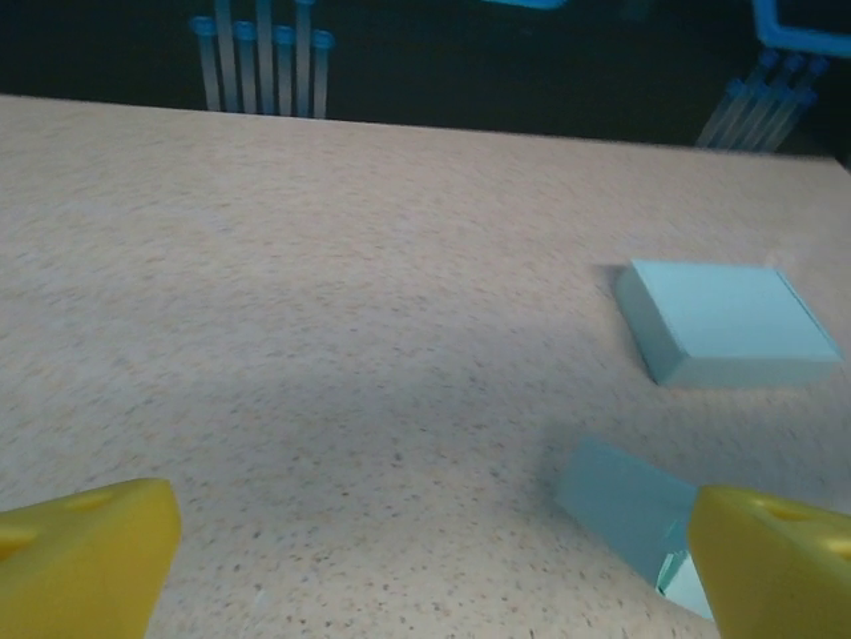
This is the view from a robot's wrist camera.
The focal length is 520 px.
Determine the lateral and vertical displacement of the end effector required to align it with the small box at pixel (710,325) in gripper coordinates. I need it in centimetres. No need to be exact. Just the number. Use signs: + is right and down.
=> 22, 12
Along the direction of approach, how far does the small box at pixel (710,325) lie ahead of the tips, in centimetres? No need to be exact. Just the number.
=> 30
